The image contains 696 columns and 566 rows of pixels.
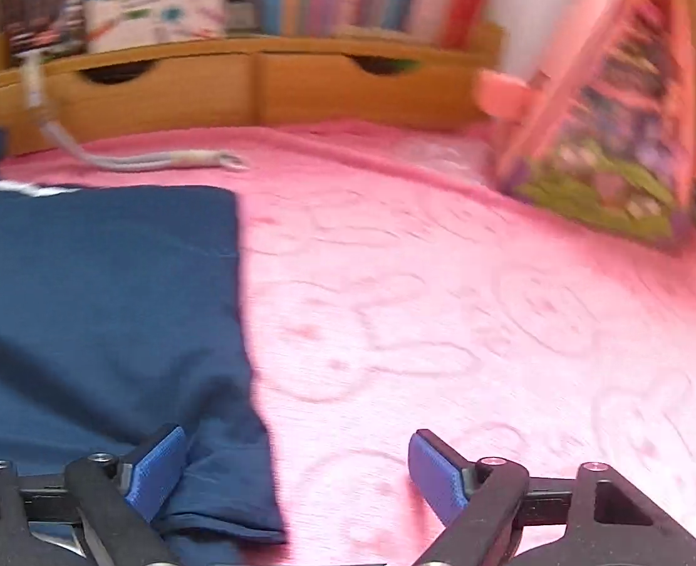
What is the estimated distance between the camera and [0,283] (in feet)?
0.578

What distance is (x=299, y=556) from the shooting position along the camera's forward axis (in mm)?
122

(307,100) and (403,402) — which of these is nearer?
(403,402)

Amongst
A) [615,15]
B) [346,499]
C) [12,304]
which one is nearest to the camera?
[346,499]

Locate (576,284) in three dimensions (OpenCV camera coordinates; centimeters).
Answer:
(14.5, -0.2, 27.4)

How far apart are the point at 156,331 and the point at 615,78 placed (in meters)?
0.349

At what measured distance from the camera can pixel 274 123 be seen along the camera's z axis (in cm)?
40.6

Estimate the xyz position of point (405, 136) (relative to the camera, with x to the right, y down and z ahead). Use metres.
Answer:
(0.054, -0.135, 0.419)

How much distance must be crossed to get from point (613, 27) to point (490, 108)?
12.7cm

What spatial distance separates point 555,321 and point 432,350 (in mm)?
82

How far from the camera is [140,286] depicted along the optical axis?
0.639 ft

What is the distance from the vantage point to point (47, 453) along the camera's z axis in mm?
128

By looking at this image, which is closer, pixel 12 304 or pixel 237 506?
pixel 237 506

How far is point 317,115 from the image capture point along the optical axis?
1.353ft

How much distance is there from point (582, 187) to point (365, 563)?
0.317 m

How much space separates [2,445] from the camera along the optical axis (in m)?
0.124

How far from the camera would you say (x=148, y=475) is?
3.56 inches

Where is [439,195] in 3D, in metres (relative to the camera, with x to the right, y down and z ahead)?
(0.068, -0.065, 0.341)

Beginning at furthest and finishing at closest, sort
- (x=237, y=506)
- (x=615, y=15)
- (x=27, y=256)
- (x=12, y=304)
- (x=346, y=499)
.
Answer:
(x=615, y=15), (x=27, y=256), (x=12, y=304), (x=346, y=499), (x=237, y=506)

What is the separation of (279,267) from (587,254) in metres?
0.217

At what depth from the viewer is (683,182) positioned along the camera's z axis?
306 mm

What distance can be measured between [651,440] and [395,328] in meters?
0.140

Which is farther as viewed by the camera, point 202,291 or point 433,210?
point 433,210
